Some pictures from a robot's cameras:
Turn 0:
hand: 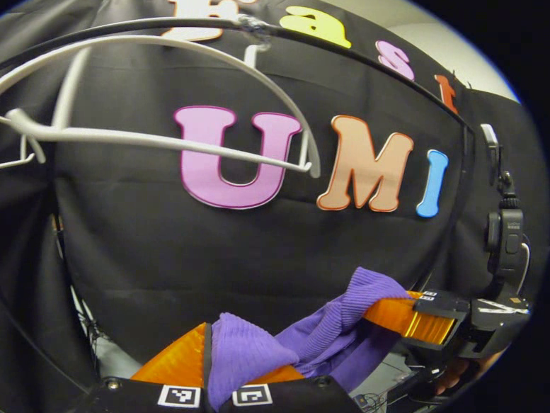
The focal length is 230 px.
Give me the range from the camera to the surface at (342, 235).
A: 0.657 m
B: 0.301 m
A
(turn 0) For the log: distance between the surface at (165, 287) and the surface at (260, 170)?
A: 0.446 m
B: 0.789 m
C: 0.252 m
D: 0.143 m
A
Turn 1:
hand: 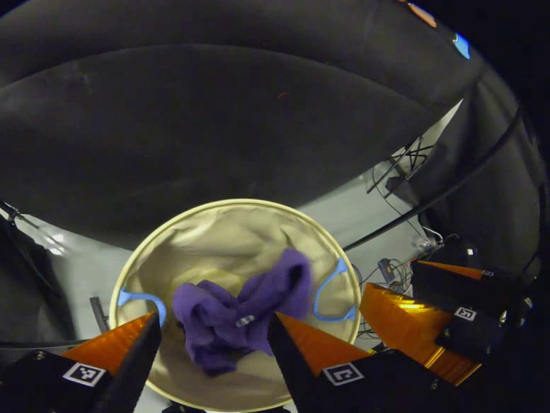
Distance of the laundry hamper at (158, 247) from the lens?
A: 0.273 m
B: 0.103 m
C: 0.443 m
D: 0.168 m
A
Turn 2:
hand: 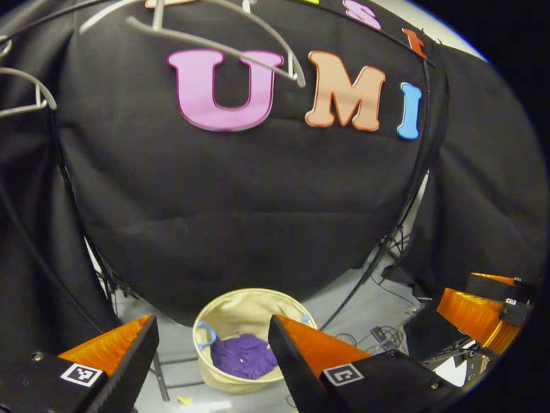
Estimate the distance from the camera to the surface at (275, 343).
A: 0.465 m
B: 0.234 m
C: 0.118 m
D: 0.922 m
C
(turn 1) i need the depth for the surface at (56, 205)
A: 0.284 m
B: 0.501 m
A
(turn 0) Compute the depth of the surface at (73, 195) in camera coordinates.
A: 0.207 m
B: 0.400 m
B
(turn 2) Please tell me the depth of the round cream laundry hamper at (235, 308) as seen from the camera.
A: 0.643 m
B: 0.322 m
A
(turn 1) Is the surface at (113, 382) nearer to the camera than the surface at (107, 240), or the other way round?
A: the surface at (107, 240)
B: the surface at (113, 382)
B
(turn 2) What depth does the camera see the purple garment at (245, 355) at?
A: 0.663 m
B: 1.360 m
A
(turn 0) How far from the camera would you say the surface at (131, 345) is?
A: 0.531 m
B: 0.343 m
A
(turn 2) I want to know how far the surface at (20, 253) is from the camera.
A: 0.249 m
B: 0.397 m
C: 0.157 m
A
